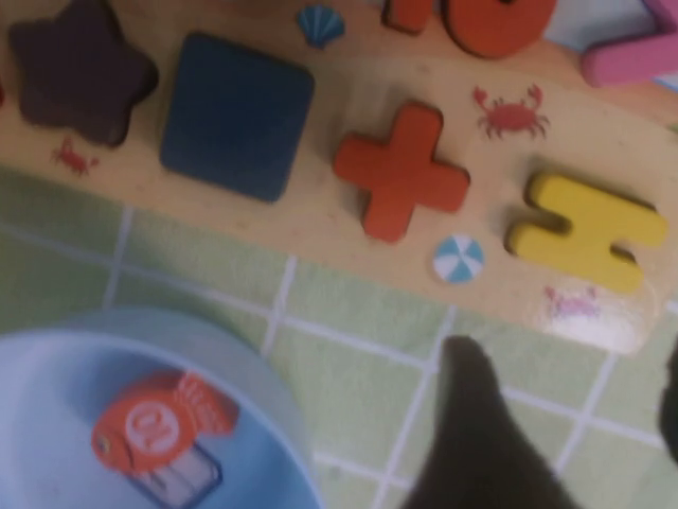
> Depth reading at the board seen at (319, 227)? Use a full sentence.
The camera depth at the board seen at (319, 227) is 184 millimetres.
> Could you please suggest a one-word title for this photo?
Playtime
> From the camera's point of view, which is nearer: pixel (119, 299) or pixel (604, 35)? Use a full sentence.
Looking at pixel (119, 299) and pixel (604, 35), the camera sits closer to pixel (604, 35).
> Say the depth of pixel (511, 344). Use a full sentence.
The camera is separated from pixel (511, 344) by 191 millimetres.
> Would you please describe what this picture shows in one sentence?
A wooden puzzle board with colorful shaped pieces and small sea-themed pictures lies on a green surface with pale grid lines, next to a light blue bowl holding an orange fish-shaped piece, with dark, blurry gripper parts in the foreground.
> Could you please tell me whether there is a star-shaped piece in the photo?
Yes, there is a dark one.
